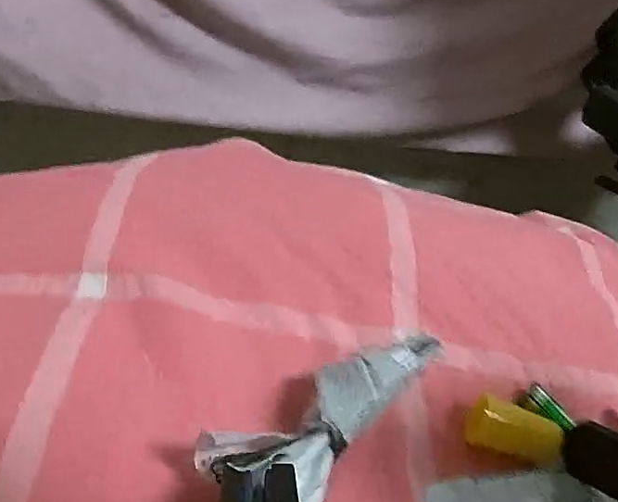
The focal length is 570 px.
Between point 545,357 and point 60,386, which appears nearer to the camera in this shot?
point 60,386

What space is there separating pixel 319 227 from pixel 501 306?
75 millimetres

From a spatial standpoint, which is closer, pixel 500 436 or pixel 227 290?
pixel 500 436

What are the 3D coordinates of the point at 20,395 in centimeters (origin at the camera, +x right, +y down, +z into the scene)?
(-7.3, 3.6, 12.9)

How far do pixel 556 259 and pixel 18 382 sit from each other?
0.724 ft

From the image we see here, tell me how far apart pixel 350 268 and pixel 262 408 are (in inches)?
2.69

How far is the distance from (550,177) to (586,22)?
35.8 cm

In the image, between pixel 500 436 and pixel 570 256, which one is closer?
pixel 500 436

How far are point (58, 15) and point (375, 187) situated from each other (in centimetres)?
72.7

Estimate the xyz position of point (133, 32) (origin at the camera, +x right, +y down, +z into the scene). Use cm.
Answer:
(-25.5, -34.1, 79.8)

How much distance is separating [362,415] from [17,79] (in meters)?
0.85

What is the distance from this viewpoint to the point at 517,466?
0.15 metres

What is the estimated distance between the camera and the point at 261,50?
846 millimetres

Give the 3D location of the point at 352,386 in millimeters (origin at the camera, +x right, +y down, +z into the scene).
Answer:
(12, 36, 147)

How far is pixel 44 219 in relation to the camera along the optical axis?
0.19 meters

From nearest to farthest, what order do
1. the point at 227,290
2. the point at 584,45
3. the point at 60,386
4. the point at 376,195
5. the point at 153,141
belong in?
the point at 60,386, the point at 227,290, the point at 376,195, the point at 584,45, the point at 153,141

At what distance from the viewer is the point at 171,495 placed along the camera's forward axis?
0.387 ft

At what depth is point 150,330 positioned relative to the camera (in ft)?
0.52

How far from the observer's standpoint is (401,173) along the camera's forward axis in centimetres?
108.0

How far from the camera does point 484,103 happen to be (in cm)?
93.0

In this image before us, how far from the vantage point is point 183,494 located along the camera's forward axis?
119 millimetres

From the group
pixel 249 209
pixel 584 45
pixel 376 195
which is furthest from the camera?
pixel 584 45

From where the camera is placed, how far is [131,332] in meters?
0.16
